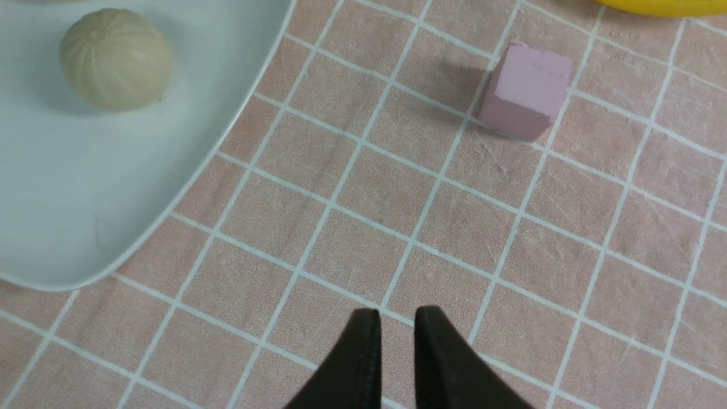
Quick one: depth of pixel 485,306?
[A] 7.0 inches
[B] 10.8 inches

B

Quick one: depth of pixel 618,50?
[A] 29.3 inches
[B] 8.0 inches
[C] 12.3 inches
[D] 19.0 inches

C

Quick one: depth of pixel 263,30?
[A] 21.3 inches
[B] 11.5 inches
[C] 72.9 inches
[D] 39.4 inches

B

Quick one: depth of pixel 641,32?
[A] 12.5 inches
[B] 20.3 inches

A

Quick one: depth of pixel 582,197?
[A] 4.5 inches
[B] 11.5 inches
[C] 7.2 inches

B

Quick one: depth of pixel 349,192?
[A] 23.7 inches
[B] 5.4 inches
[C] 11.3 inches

C

